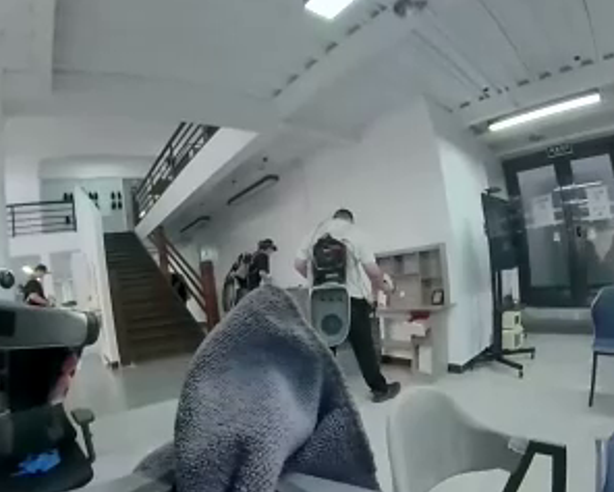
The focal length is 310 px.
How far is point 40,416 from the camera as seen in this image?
103.0cm

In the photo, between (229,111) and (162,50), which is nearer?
(162,50)

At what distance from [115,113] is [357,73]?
2185 mm

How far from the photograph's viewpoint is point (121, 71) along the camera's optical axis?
7.113 feet

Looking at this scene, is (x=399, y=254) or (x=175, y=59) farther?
(x=399, y=254)

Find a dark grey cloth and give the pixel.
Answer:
(256, 405)

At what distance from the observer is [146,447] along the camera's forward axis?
1.782 meters

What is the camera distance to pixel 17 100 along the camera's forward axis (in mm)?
1658

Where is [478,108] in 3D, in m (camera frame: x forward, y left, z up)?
(3.711, -2.062, 1.656)

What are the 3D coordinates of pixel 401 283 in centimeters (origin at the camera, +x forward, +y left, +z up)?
(360.8, -106.7, -39.5)

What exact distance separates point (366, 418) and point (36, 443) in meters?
2.286

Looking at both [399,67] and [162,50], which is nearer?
[162,50]

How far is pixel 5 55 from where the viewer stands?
1441 mm

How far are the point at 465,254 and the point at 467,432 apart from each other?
9.736 feet

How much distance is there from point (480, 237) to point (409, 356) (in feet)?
5.354

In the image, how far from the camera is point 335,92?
10.613 feet

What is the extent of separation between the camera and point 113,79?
84.79 inches

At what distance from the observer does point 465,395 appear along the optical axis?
2523mm
